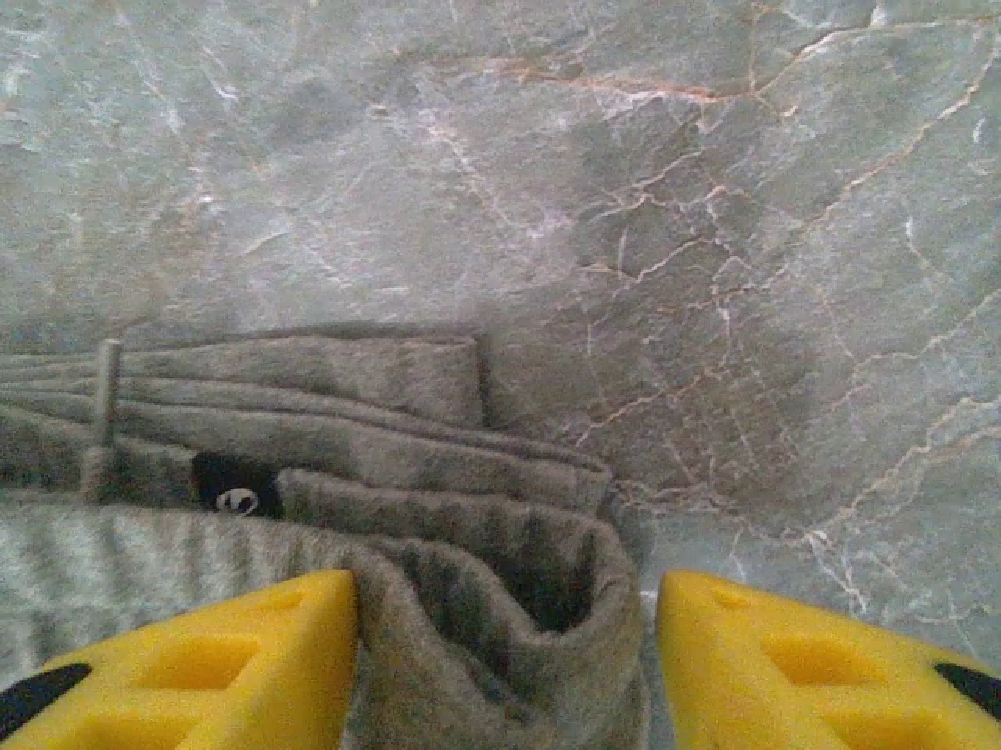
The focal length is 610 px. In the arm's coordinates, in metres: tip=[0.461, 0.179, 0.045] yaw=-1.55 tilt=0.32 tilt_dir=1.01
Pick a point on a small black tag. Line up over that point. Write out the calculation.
Small black tag: pixel (235, 485)
Spot straight below the gripper: (509, 599)
Error right in the image ~ -0.056 m
Error up in the image ~ 0.008 m
Image right, in the arm's axes = (cos(yaw), sin(yaw)) = (cos(-1.55), sin(-1.55)) = (0.021, -1.000)
Image up, in the arm's axes = (-sin(yaw), cos(yaw)) = (1.000, 0.021)
Move = error right * image right + error up * image up = -0.056 * (0.021, -1.000) + 0.008 * (1.000, 0.021) = (0.007, 0.056) m
Target = tip + move = (0.461, 0.179) + (0.007, 0.056) = (0.468, 0.235) m
Length of the move = sqrt(0.007**2 + 0.056**2) = 0.056 m
Lined up to begin with (within 0.02 m)? 0.056 >= 0.02, so no
